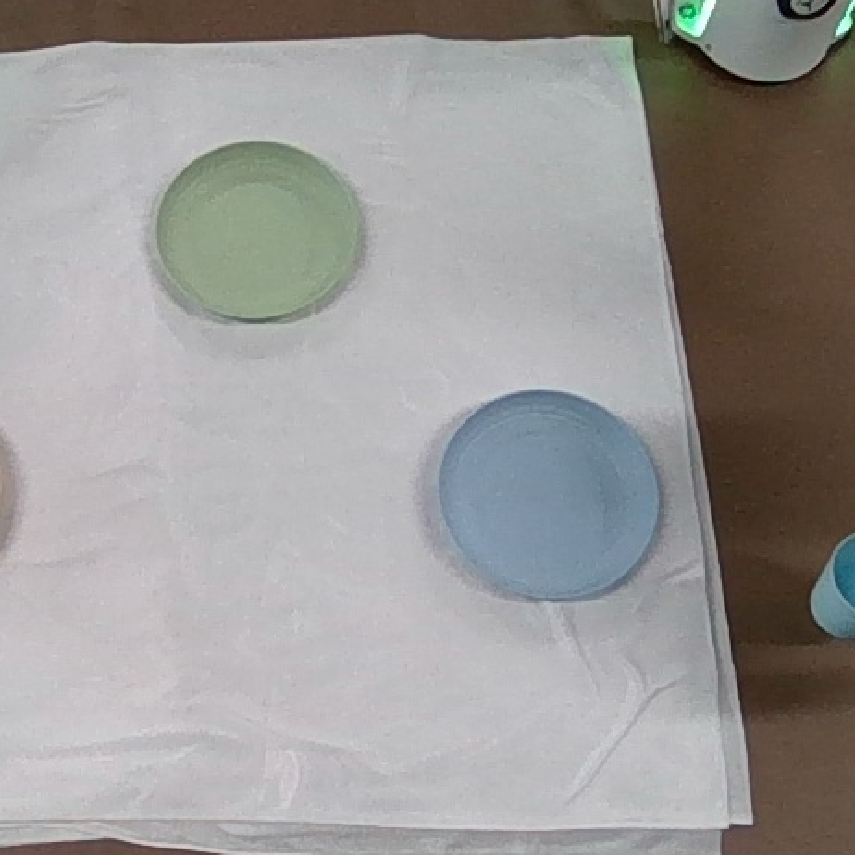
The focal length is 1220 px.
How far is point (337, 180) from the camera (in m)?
1.225
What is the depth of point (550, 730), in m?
1.037
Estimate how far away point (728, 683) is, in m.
1.049
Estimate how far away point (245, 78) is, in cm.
126.7
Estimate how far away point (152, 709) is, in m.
1.046
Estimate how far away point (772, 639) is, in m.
1.075
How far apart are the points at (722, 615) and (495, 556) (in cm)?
20.5
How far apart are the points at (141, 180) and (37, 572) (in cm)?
41.4
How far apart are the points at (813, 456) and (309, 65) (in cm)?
63.4
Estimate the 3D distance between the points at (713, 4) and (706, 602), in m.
0.620
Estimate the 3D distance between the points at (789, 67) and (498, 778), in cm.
79.6
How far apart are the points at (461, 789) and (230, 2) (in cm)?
84.7
